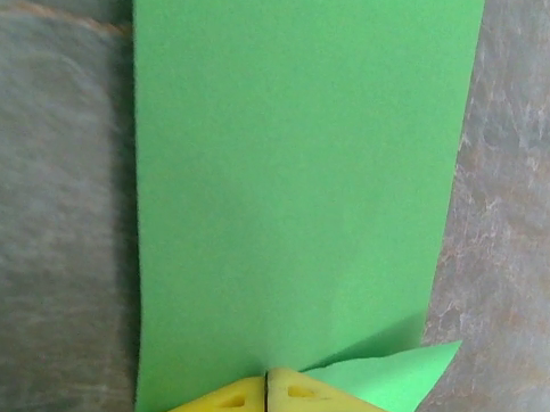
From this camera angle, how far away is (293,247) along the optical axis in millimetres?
89

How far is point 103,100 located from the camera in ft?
0.198

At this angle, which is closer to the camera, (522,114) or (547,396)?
(522,114)

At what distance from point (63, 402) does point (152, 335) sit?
0.015m

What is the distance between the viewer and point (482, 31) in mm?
144

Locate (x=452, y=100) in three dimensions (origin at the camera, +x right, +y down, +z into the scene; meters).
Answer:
(0.050, -0.030, 0.129)

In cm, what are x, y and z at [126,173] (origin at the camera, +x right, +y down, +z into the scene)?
(-2.1, -0.5, 6.4)

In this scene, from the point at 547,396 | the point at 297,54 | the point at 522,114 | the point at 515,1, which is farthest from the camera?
the point at 547,396

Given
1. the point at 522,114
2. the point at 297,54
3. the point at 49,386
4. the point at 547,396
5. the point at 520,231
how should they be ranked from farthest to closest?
the point at 547,396 > the point at 520,231 > the point at 522,114 > the point at 297,54 > the point at 49,386

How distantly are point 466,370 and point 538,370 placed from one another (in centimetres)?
15.0

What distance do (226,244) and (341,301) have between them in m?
0.040

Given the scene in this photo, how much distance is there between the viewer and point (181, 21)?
64 millimetres

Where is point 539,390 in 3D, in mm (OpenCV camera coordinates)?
(187, 131, 311)

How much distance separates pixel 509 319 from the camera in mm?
223

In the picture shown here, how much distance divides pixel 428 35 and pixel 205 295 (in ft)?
0.275

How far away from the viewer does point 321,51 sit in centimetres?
8.5

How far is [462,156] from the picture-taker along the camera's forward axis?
0.485ft

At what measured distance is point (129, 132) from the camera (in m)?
0.064

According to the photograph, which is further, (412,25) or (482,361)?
(482,361)

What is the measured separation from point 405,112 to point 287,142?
42mm

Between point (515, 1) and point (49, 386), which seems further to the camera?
point (515, 1)

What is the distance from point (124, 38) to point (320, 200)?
0.160 ft

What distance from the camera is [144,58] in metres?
0.061
